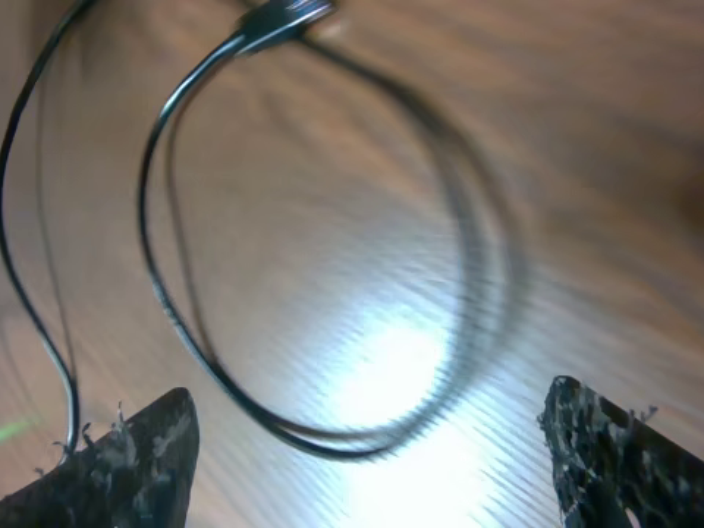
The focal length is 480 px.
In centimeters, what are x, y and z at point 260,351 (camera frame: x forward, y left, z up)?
(21.8, 4.2, -4.0)

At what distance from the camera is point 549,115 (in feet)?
0.484

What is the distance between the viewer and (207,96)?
0.724ft

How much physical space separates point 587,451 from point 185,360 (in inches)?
8.12

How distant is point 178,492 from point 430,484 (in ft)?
0.376

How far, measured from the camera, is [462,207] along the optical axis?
0.164m

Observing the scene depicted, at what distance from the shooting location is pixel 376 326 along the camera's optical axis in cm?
18.5

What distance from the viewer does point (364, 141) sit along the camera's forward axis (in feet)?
0.595

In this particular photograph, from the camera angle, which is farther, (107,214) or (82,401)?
(82,401)

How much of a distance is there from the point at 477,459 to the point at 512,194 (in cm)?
9.4

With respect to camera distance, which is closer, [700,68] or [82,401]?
[700,68]

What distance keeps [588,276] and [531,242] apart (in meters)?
0.020

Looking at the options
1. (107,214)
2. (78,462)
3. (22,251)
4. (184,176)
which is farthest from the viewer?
(22,251)

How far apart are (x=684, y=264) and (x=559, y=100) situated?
0.198 ft

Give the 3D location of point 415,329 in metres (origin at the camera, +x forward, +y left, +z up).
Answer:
(0.177, -0.024, -0.024)

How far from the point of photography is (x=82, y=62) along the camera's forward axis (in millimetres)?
267

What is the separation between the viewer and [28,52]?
0.969 ft

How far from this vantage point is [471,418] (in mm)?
169

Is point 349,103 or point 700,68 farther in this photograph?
point 349,103

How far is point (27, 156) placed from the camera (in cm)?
30.7

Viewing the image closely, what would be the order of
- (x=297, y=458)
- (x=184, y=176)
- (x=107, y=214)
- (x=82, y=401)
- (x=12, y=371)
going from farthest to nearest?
1. (x=12, y=371)
2. (x=82, y=401)
3. (x=107, y=214)
4. (x=184, y=176)
5. (x=297, y=458)

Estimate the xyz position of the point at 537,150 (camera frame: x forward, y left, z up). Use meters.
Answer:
(0.150, -0.059, 0.036)

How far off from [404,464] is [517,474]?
0.141ft
